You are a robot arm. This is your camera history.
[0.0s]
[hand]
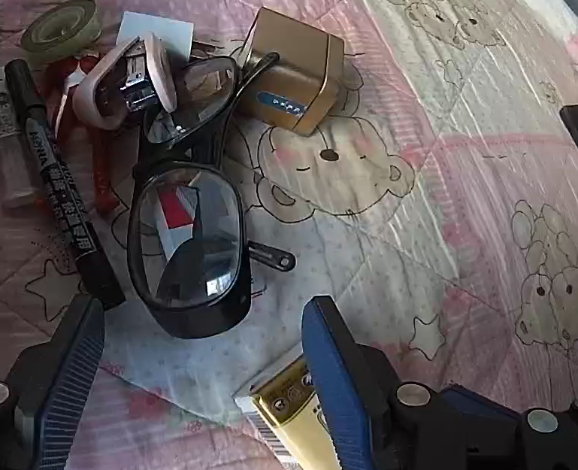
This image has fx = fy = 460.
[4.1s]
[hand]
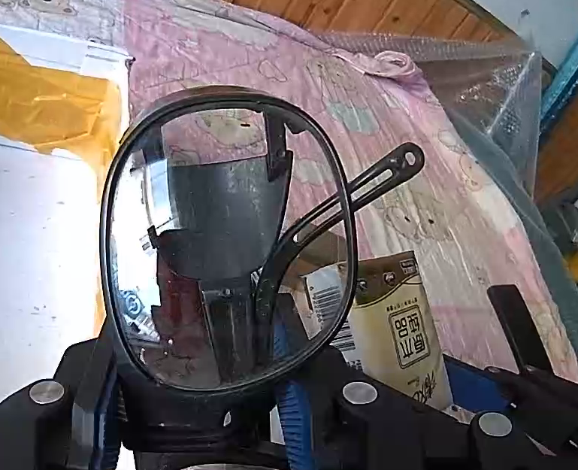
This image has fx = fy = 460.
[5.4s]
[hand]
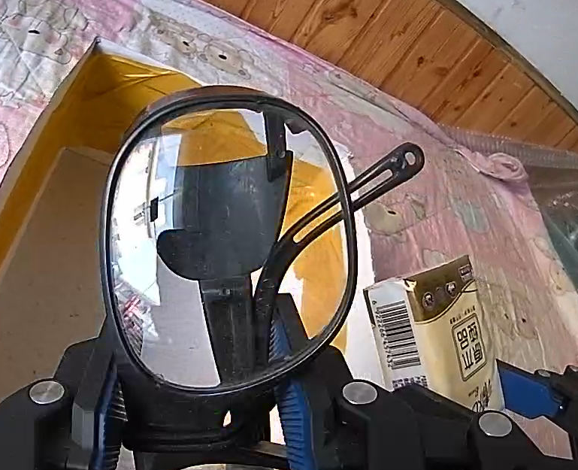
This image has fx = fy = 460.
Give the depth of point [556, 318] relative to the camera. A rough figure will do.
Roughly 735 mm.
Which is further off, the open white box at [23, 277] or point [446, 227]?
Point [446, 227] is more distant.
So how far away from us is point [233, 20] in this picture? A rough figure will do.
651 mm from the camera.
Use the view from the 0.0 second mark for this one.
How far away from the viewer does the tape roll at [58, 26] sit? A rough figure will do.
Roughly 212 mm from the viewpoint.
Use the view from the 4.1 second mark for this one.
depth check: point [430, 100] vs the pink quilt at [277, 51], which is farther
Point [430, 100], it's more distant.
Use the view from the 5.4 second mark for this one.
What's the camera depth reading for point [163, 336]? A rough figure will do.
90 mm from the camera.
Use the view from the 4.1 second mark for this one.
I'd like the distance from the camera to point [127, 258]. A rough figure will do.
It's roughly 90 mm from the lens.
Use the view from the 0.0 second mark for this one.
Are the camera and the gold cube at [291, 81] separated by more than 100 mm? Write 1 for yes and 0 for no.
1
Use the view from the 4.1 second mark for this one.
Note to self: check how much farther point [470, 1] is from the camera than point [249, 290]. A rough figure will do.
Point [470, 1] is farther by 713 mm.
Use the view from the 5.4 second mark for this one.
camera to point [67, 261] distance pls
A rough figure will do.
It's about 310 mm away.
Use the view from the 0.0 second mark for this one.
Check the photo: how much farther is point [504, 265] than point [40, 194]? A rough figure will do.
It's 97 mm farther away.
